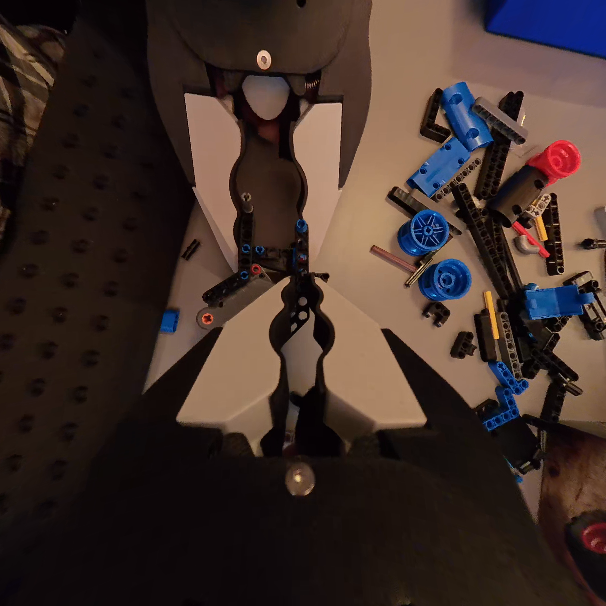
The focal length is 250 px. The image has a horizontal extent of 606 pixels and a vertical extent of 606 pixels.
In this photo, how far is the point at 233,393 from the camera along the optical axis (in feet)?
0.230

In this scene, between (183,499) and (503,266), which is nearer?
(183,499)

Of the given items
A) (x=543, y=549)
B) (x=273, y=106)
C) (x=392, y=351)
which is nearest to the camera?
(x=543, y=549)

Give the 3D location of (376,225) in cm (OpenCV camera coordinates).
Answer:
(6.0, -6.3, 20.6)

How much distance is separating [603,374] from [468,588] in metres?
0.301

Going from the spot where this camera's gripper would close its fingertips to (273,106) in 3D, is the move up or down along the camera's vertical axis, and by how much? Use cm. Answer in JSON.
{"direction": "up", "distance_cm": 9.2}

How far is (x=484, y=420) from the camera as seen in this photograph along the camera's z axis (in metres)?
0.198

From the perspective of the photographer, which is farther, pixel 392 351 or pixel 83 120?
pixel 83 120

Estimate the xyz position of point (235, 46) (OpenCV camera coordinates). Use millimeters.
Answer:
(-28, -105, 104)

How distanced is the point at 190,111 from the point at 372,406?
146 mm

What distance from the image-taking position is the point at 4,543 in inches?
5.52

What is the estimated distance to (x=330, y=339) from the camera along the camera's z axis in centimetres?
9.3

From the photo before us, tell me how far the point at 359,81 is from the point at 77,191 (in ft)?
0.578

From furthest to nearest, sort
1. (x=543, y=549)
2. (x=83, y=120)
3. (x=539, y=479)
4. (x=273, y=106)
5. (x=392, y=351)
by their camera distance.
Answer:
(x=539, y=479), (x=83, y=120), (x=273, y=106), (x=392, y=351), (x=543, y=549)

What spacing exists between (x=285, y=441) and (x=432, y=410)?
0.143m

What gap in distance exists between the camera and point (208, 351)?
0.084 meters

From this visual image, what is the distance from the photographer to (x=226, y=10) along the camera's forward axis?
98mm

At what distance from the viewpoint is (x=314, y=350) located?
192 mm

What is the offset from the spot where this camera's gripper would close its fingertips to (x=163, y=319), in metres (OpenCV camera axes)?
(-0.095, 0.026, 0.020)

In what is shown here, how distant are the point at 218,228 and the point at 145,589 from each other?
14.6 centimetres

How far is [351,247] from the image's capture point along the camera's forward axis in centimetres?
20.2

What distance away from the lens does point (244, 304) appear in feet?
0.497

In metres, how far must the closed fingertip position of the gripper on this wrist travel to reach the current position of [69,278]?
0.143

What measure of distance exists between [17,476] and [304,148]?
0.791 ft

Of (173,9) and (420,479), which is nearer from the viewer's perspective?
(420,479)

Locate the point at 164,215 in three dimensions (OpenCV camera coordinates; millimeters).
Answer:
(-93, -59, 170)

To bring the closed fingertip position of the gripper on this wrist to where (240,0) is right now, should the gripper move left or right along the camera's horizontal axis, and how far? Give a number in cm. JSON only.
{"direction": "left", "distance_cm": 2.4}
